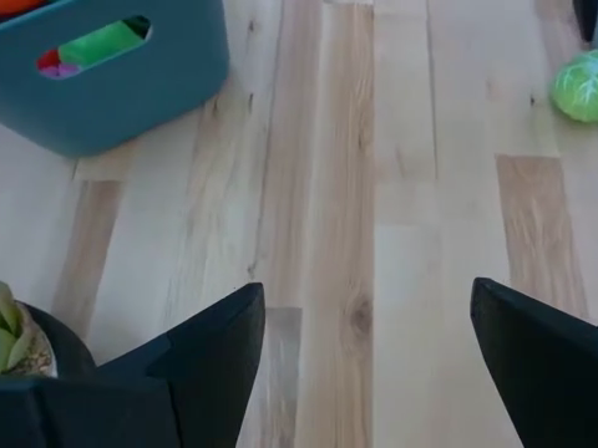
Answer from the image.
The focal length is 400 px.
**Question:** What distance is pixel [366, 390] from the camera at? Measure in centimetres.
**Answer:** 23.1 centimetres.

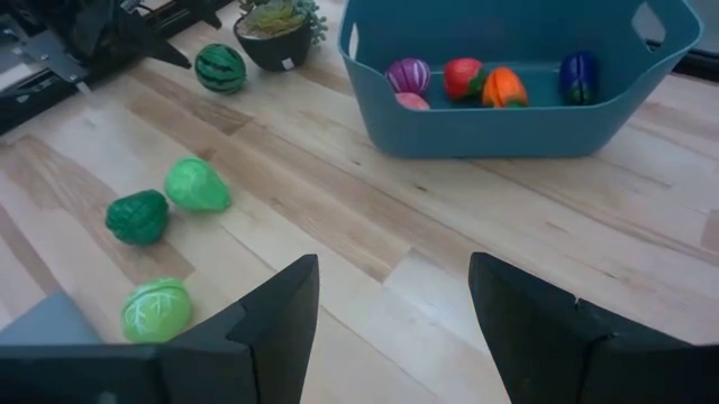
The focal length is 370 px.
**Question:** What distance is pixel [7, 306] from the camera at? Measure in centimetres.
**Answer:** 33.0 centimetres.

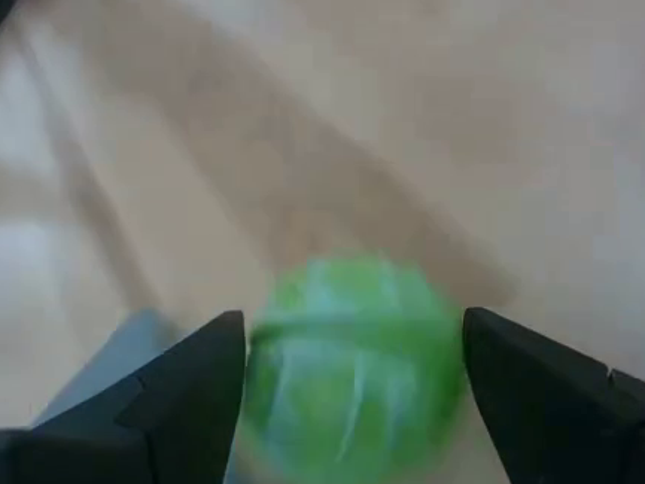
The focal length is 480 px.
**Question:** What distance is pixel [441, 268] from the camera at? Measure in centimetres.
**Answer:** 12.9 centimetres.

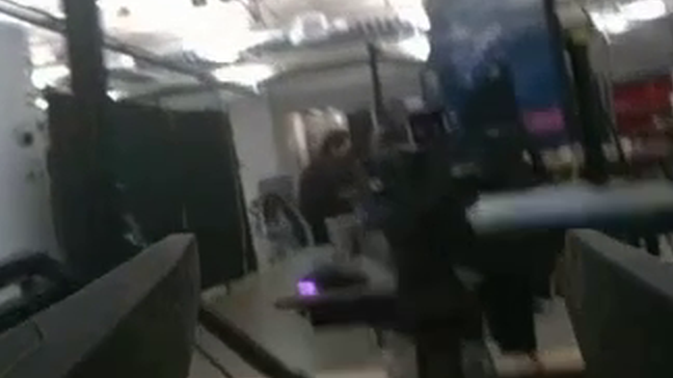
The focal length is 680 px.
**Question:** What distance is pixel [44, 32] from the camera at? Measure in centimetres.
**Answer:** 465.4 centimetres.

